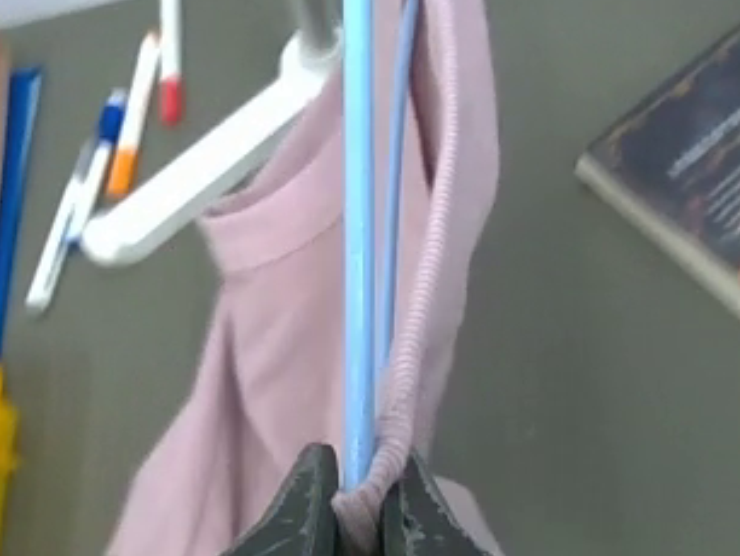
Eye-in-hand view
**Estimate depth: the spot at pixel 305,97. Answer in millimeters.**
601 mm

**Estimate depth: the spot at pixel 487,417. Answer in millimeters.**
515 mm

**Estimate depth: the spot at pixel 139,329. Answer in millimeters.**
571 mm

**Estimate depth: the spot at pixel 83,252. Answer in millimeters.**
601 mm

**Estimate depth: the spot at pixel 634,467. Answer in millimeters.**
492 mm

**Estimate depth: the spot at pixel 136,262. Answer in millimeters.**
592 mm

